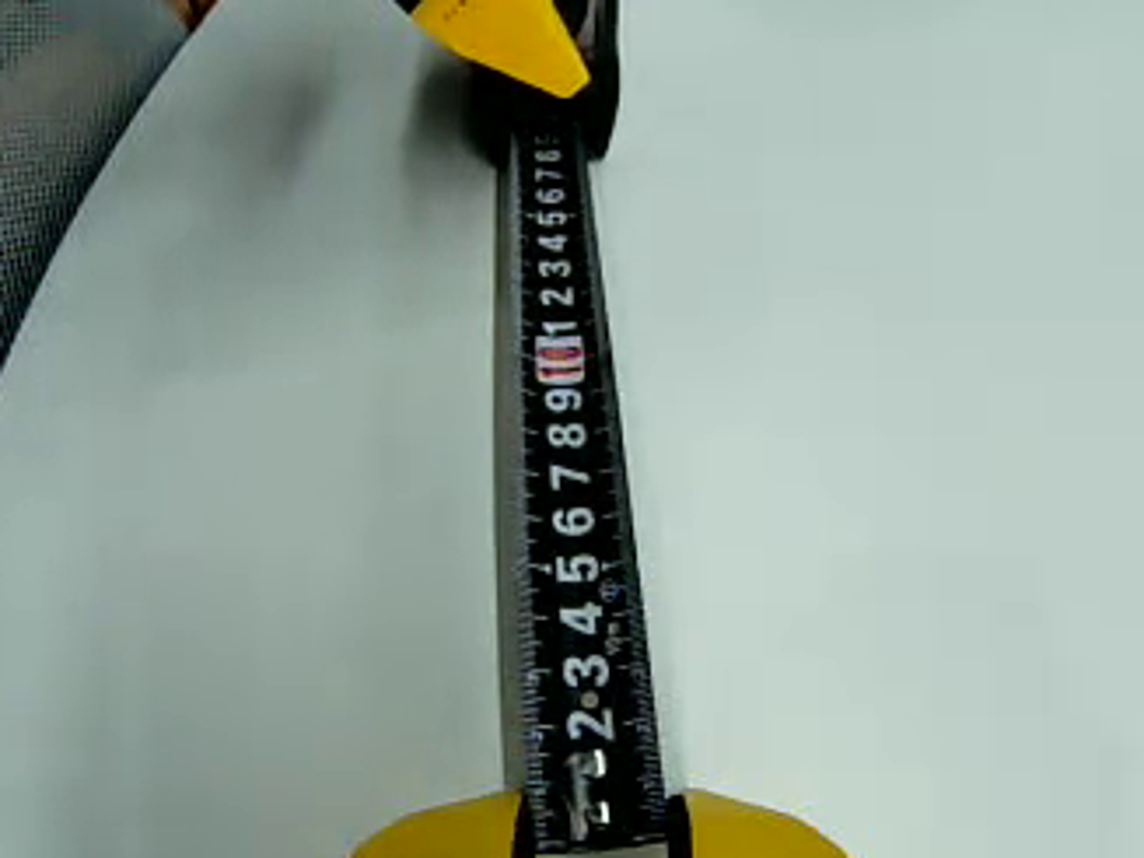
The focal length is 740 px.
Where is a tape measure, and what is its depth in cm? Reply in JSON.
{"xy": [582, 639], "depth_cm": 12.4}
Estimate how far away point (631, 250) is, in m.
0.202
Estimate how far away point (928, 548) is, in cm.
15.6
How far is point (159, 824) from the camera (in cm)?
11.7
